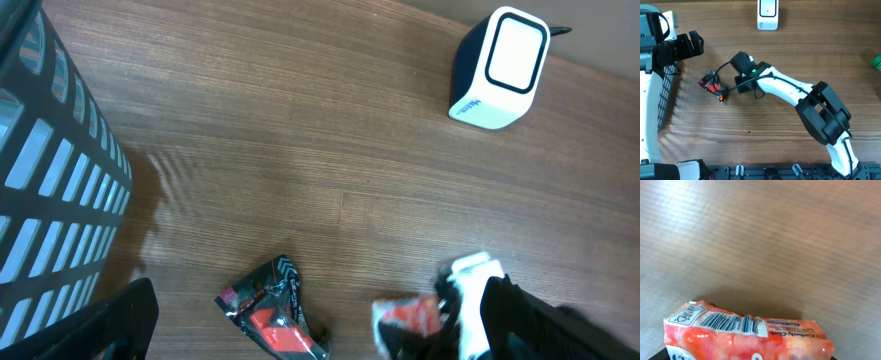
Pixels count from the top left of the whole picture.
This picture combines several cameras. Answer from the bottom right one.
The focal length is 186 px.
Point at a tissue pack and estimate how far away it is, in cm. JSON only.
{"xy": [745, 350], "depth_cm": 6.7}
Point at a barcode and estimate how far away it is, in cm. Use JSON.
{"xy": [725, 321], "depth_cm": 8.0}
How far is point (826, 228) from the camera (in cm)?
9.0
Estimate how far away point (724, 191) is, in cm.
9.3
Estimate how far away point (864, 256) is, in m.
0.089
